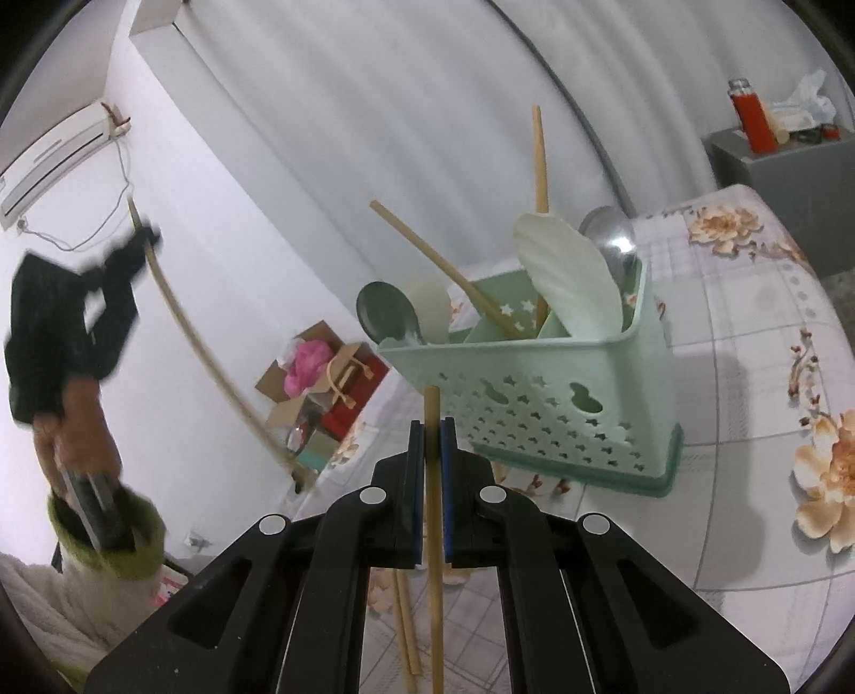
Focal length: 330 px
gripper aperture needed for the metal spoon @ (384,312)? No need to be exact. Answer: roughly 4 centimetres
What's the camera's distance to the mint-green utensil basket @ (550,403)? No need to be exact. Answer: I'd estimate 16 centimetres.
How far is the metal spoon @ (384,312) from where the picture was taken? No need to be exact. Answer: Roughly 25 centimetres from the viewpoint.
